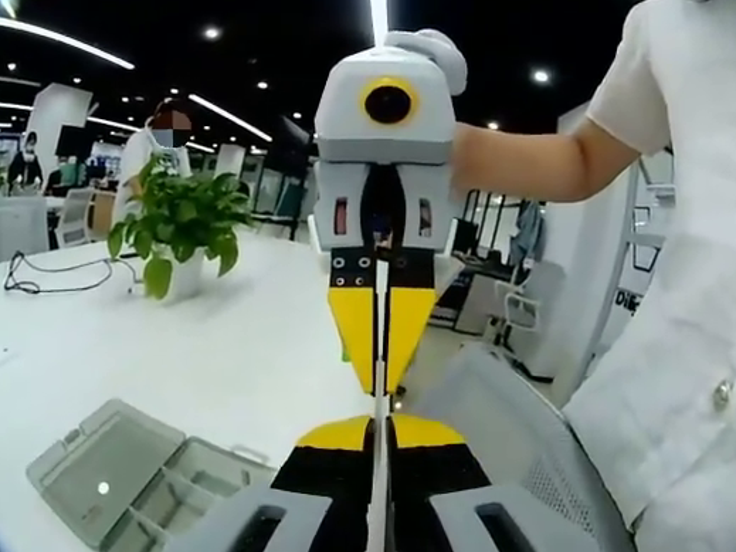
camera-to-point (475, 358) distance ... 311 mm
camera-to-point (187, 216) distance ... 513 mm
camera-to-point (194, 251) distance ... 592 mm
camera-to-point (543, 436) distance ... 185 mm
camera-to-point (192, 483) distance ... 191 mm
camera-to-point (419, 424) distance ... 94 mm
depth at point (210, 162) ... 4706 mm
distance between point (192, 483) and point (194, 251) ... 521 mm
